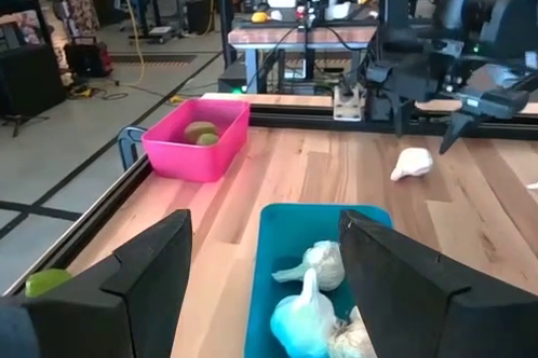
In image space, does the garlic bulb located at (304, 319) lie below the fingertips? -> Yes.
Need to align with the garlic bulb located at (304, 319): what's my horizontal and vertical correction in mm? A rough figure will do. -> Right: 41 millimeters, down: 150 millimeters.
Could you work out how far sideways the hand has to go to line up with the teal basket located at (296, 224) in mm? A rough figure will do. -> Right: 51 millimeters.
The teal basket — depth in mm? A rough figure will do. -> 372 millimeters.
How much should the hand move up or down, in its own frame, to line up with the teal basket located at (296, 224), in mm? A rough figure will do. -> Down: 130 millimeters.
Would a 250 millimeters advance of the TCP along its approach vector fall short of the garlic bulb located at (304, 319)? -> No.
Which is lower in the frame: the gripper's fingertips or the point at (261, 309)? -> The point at (261, 309).
